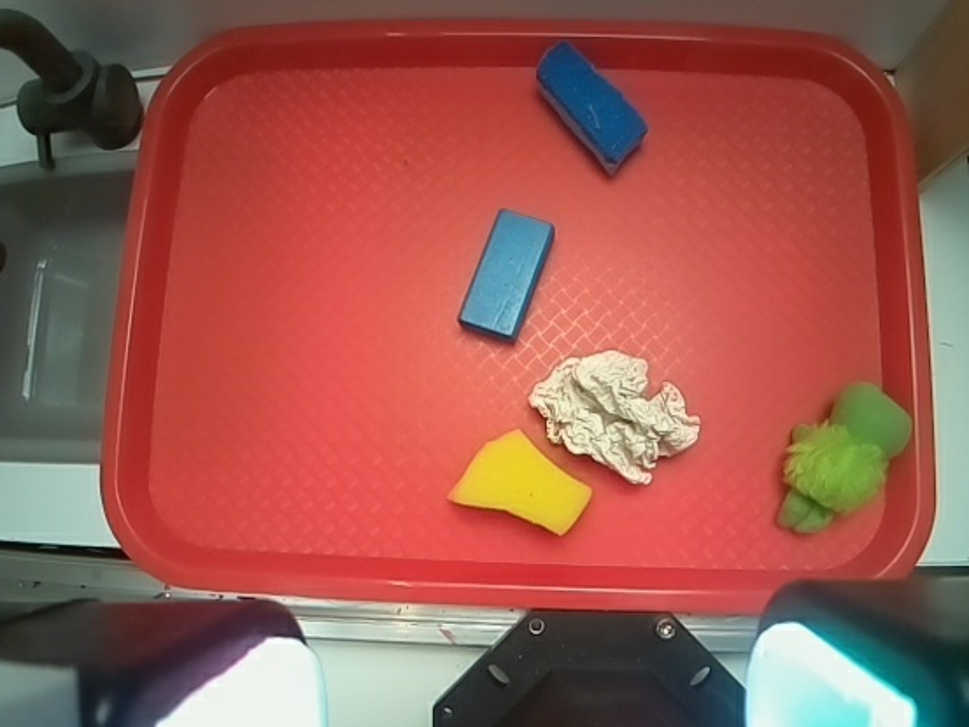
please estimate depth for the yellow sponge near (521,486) approximately 25.7 cm
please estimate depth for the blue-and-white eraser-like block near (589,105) approximately 28.8 cm
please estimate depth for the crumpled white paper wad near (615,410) approximately 25.8 cm
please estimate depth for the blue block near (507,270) approximately 28.2 cm
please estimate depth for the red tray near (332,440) approximately 29.0 cm
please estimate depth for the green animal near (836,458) approximately 25.4 cm
